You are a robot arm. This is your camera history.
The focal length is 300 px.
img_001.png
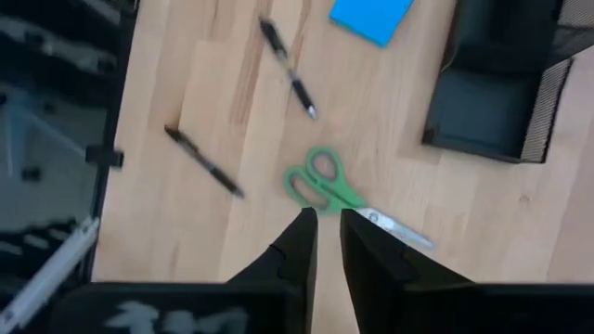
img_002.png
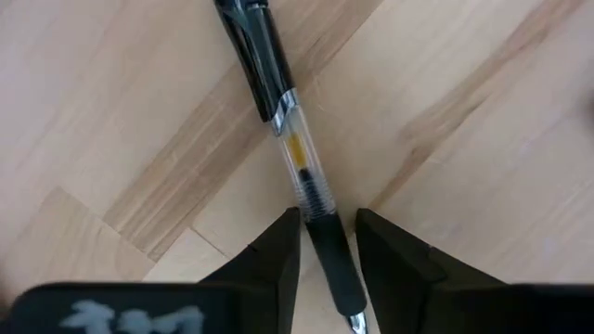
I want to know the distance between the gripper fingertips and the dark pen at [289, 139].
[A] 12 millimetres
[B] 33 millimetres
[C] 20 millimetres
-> B
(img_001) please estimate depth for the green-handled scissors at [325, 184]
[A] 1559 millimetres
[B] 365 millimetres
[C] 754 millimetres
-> B
